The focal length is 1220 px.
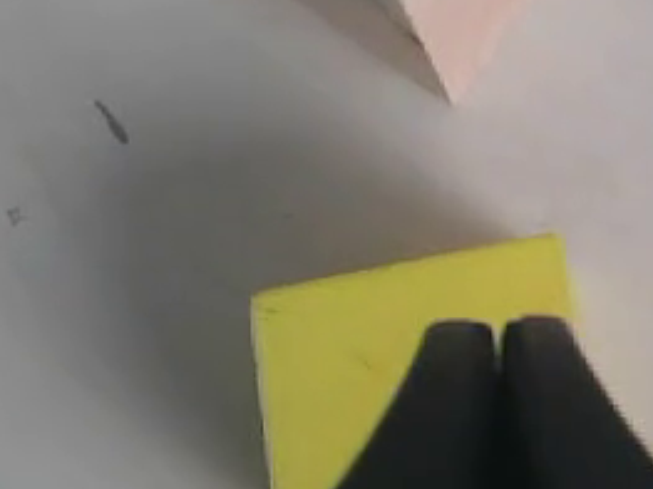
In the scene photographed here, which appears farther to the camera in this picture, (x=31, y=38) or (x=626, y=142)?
(x=31, y=38)

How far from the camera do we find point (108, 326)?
1.010ft

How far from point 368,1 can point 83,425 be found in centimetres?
12.5

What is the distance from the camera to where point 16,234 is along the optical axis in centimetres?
31.7

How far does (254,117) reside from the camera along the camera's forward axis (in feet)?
1.011

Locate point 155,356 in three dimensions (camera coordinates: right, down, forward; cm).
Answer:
(-4.0, 2.6, 30.4)

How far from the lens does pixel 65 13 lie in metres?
0.324

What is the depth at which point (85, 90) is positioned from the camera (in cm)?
32.0

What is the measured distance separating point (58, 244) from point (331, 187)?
6.8 centimetres

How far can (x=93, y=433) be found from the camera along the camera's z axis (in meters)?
0.305

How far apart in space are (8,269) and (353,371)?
120 millimetres

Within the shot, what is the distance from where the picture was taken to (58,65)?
0.322 m

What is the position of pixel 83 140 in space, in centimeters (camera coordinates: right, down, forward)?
(-6.1, -2.7, 31.7)

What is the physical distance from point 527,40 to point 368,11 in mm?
57

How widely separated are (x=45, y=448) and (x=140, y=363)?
28mm

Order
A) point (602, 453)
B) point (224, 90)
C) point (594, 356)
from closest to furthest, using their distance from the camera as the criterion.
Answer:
point (602, 453)
point (594, 356)
point (224, 90)

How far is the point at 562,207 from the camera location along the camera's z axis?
0.943ft

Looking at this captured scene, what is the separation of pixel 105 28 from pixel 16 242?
0.189 ft

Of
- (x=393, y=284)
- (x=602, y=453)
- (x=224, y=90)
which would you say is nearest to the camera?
(x=602, y=453)

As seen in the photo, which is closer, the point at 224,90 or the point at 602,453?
the point at 602,453

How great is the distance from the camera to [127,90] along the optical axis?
0.317 m

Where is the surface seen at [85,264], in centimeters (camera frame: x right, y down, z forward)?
(-5.8, 0.4, 31.2)

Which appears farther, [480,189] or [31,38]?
[31,38]
